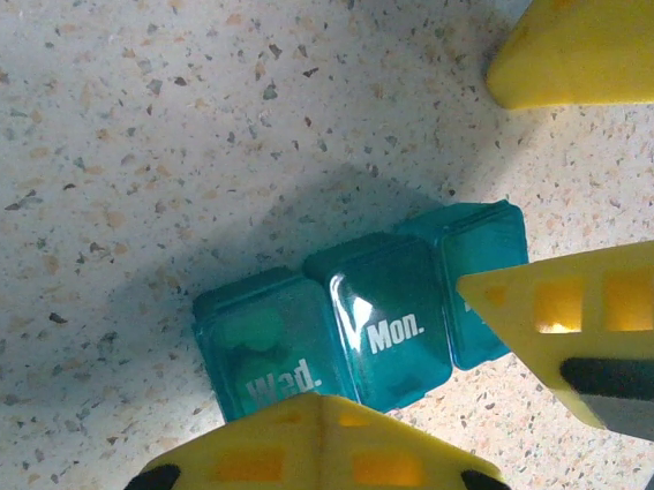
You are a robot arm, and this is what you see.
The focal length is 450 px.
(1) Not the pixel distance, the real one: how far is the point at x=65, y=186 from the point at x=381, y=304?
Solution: 0.074 metres
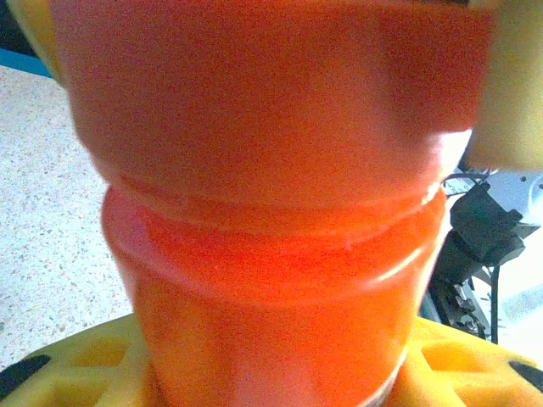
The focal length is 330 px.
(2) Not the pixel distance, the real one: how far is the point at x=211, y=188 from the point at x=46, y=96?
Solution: 0.573 metres
